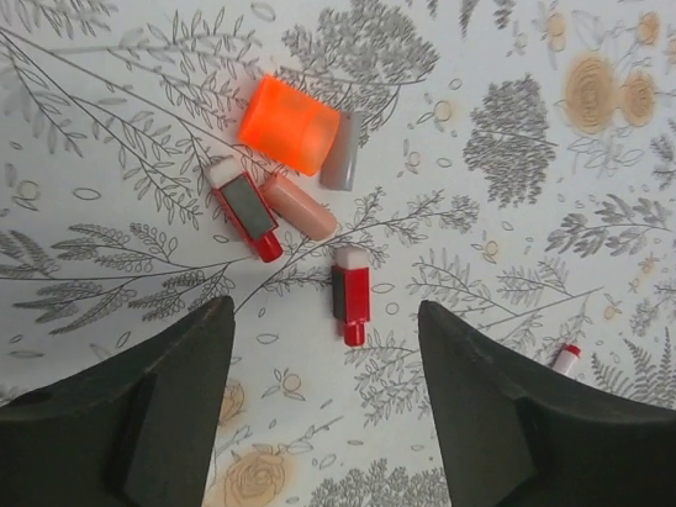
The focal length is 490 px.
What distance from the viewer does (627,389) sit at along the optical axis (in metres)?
0.31

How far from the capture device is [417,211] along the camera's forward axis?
0.712ft

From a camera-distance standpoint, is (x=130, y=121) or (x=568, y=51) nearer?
(x=130, y=121)

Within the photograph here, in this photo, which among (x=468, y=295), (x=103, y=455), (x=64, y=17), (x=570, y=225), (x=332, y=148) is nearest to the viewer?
(x=103, y=455)

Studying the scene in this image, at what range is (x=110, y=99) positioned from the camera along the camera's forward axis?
0.512ft

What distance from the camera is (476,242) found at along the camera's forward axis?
0.23 m

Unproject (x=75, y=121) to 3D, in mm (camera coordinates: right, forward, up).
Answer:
(-84, 152, 42)

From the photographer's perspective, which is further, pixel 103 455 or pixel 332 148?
pixel 332 148

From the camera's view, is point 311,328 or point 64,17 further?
point 311,328

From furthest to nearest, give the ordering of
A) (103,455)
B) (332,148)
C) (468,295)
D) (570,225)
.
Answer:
(570,225), (468,295), (332,148), (103,455)

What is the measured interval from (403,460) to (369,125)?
0.16 meters

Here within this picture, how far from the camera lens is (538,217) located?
0.25 meters

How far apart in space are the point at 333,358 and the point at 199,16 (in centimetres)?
14.2

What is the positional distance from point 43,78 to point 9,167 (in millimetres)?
30

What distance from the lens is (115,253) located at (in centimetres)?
16.4

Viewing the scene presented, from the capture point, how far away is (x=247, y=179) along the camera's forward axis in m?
0.17

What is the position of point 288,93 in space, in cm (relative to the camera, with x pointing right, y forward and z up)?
(-1.8, 16.9, 5.6)

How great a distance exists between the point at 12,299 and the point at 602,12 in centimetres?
29.6

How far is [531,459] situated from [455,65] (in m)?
0.18

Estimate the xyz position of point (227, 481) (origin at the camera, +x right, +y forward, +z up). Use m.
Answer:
(-0.045, 0.195, -0.093)

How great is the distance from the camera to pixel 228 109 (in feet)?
0.57

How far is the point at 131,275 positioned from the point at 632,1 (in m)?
0.28

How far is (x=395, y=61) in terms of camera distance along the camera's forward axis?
201 millimetres
